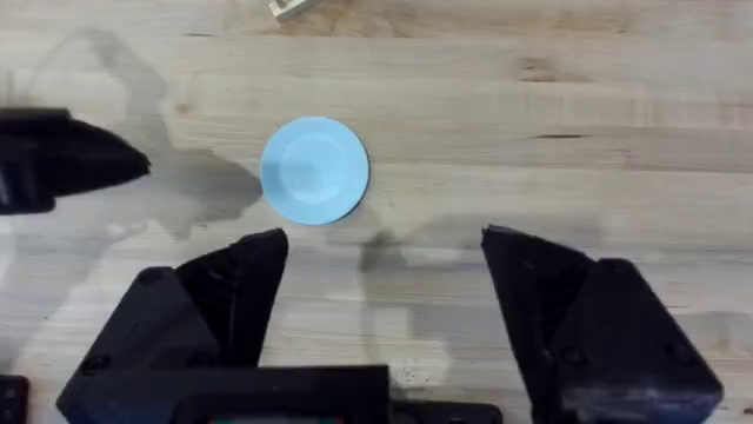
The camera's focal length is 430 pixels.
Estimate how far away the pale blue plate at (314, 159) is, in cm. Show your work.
Physical span ≈ 11.5 cm
Opposite edges: (260, 170), (368, 170)
Span in pixels = 368 - 260 = 108 px
Depth = focal length · physical span / span in pixels = 430 · 11.5 / 108 = 45.8 cm
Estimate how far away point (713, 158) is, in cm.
44.0
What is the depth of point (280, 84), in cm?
46.6
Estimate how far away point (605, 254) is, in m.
0.44
